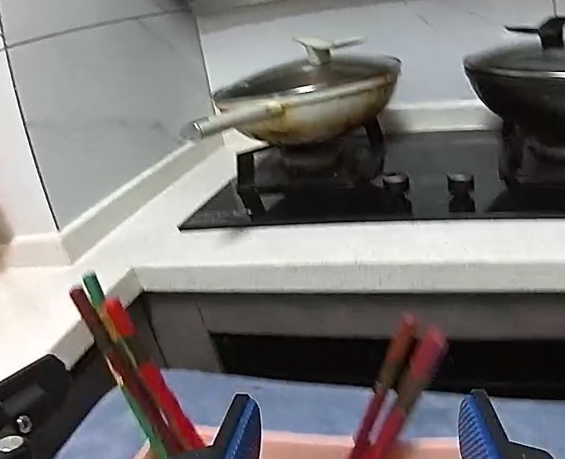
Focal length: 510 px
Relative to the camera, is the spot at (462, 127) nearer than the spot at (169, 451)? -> No
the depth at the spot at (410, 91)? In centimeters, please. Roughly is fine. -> That's 106 cm.
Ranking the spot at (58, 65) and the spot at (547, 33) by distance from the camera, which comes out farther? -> The spot at (58, 65), by depth.
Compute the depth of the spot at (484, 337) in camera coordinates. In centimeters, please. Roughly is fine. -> 59 cm.
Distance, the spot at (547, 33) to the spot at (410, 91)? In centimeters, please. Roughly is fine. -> Approximately 43 cm.
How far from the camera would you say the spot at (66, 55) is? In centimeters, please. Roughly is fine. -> The depth is 77 cm.
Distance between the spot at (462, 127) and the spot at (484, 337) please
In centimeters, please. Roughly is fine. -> About 56 cm.
